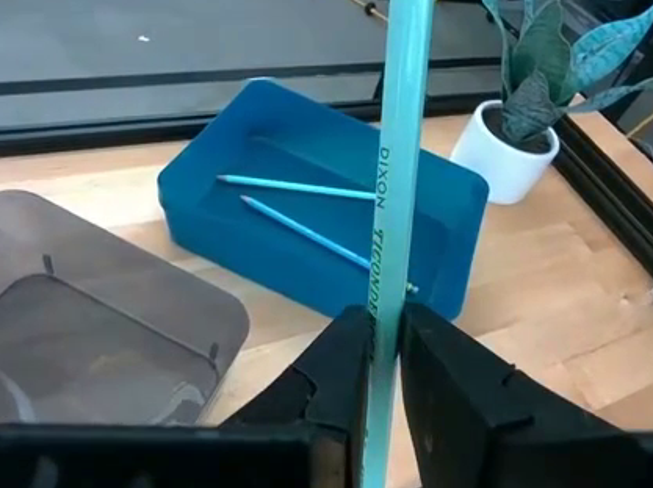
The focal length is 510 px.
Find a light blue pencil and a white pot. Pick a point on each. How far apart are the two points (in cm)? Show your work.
Light blue pencil: at (268, 211), depth ≈ 47.4 cm
White pot: at (509, 166), depth ≈ 53.6 cm
Difference in the image plane ≈ 25.4 cm
Depth difference = 53.6 - 47.4 = 6.2 cm
Distance = sqrt(difference in the image plane^2 + depth difference^2) = sqrt(25.4^2 + 6.2^2) = 26.1 cm
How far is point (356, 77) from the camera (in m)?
2.38
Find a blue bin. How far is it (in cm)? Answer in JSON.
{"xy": [279, 138], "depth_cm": 54.1}
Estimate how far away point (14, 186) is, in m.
0.44
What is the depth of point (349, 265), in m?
0.47
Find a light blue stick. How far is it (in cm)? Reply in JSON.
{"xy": [411, 5], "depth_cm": 8.5}
